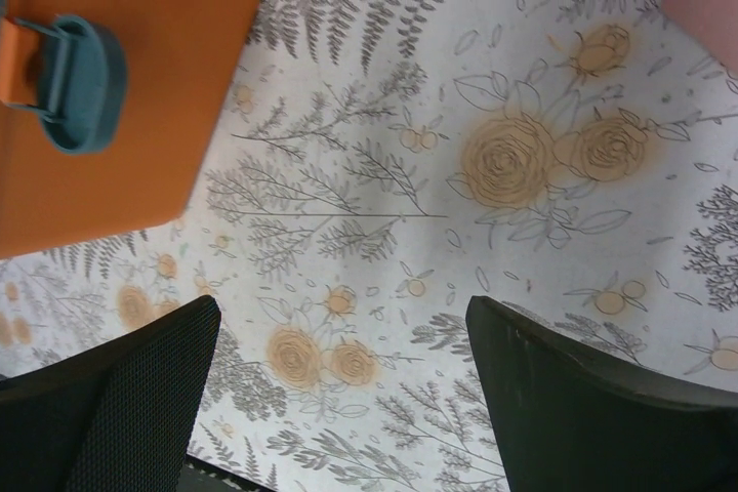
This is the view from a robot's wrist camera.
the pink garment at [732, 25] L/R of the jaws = right
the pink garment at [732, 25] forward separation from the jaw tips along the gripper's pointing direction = 82 millimetres
